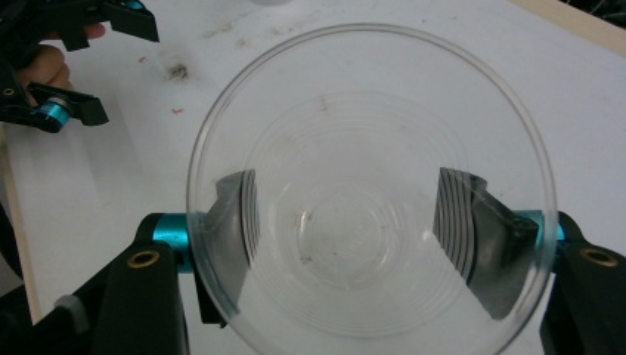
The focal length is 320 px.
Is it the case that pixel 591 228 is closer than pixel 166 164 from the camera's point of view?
Yes

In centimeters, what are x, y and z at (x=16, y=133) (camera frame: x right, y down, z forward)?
(-28.0, -4.2, 30.2)

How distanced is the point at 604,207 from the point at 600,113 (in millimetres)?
90

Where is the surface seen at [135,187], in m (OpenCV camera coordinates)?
(-0.144, 0.007, 0.259)

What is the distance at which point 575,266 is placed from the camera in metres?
0.060

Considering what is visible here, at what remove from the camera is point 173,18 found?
1.247ft

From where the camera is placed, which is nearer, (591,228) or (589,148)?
(591,228)

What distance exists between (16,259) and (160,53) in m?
0.230

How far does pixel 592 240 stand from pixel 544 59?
0.174 meters

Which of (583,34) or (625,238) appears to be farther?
(583,34)

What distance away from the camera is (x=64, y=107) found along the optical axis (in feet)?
0.662

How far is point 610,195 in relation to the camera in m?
0.220

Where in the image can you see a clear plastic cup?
(369, 193)

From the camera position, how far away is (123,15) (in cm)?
25.8

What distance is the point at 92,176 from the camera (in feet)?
0.882

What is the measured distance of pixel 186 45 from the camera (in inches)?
13.81

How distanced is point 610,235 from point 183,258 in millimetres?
260

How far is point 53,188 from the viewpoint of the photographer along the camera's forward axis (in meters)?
0.266
